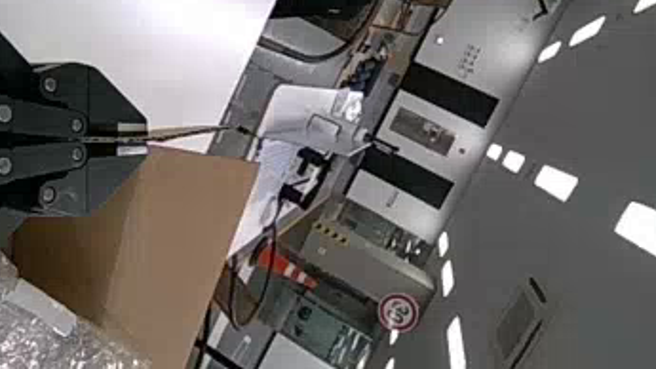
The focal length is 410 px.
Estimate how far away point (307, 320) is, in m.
12.442
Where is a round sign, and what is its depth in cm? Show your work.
Pixel: (400, 312)
Opposite edges: (379, 312), (419, 312)
Size in the image = 419 − 379 = 40 px
Real size ≈ 45.5 cm
Distance = focal length × real size / size in the image = 410 × 45.5 / 40 = 466.4 cm
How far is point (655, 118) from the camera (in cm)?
347.6
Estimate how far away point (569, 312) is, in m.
3.196
